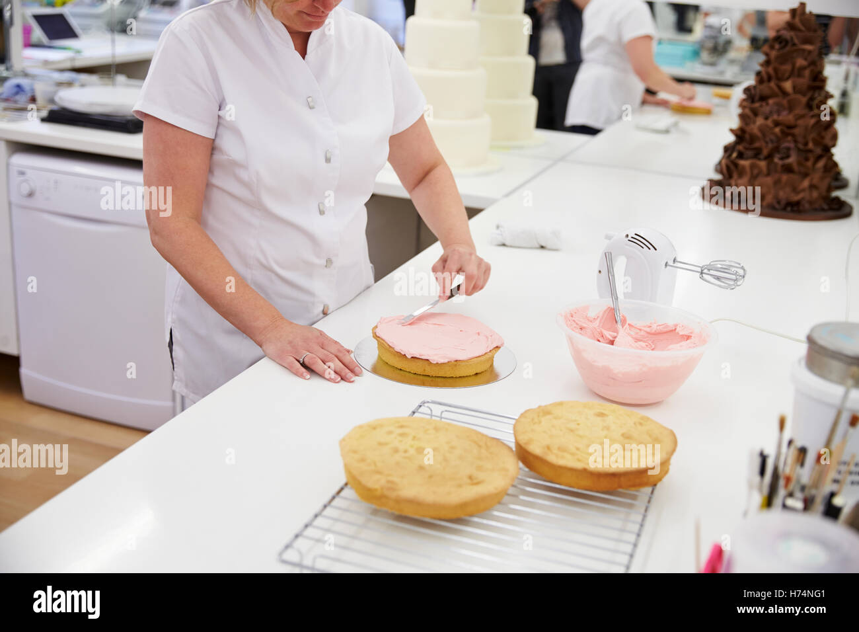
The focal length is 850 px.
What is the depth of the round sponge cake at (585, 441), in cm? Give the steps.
Endpoints: (513, 434), (674, 453)
Physical span ≈ 17.6 cm
Span in pixels = √((674 - 513)² + (453 - 434)²) = 162 px
Depth = focal length · physical span / span in pixels = 850 · 17.6 / 162 = 92.3 cm
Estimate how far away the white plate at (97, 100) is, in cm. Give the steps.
Endpoints: (55, 96), (136, 101)
Physical span ≈ 24.9 cm
Span in pixels = √((136 - 55)² + (101 - 96)²) = 81 px
Depth = focal length · physical span / span in pixels = 850 · 24.9 / 81 = 261.3 cm
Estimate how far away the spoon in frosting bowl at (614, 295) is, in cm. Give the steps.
Endpoints: (607, 251), (619, 330)
Physical span ≈ 11.3 cm
Span in pixels = √((619 - 607)² + (330 - 251)²) = 80 px
Depth = focal length · physical span / span in pixels = 850 · 11.3 / 80 = 120.1 cm
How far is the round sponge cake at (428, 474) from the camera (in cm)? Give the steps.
Endpoints: (340, 455), (518, 475)
Physical span ≈ 18.5 cm
Span in pixels = √((518 - 340)² + (475 - 455)²) = 179 px
Depth = focal length · physical span / span in pixels = 850 · 18.5 / 179 = 87.8 cm
